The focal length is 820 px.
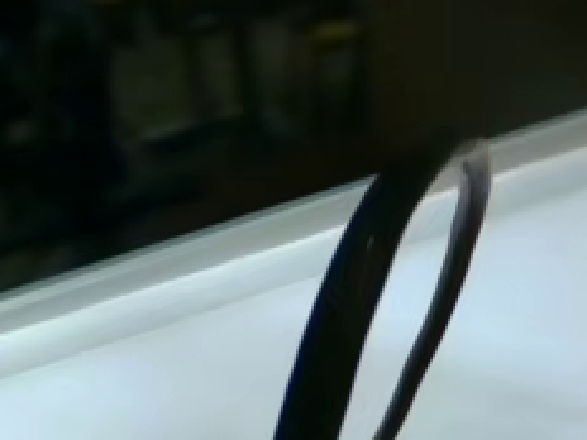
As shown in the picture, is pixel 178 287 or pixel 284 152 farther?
pixel 284 152

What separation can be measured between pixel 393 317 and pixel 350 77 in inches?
6.41

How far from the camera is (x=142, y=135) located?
517mm

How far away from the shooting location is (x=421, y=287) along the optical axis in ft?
1.835

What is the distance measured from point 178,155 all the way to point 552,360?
330 millimetres

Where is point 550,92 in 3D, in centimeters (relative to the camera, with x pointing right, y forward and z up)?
(18.0, 60.3, 8.9)

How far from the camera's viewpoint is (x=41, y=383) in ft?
1.601

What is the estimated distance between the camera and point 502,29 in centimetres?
56.9

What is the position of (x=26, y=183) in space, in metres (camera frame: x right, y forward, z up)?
(-0.167, 0.506, 0.023)

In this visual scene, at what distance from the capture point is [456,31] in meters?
0.559

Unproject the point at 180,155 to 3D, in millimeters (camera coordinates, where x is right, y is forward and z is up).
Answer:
(-73, 531, 41)

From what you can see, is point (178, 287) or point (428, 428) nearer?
point (178, 287)

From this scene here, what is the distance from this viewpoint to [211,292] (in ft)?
1.671

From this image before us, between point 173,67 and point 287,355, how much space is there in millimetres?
200

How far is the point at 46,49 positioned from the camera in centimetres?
47.7

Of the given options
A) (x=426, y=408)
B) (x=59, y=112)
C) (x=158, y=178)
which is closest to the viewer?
(x=59, y=112)

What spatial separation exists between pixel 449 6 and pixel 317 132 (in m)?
0.116

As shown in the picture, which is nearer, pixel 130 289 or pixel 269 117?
pixel 130 289

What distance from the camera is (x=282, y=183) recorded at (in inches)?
22.20

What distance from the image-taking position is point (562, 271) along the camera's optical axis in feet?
1.973

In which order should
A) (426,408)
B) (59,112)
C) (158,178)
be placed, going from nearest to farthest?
(59,112), (158,178), (426,408)

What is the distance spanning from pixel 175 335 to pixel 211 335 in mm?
23

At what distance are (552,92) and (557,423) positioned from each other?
0.270 meters
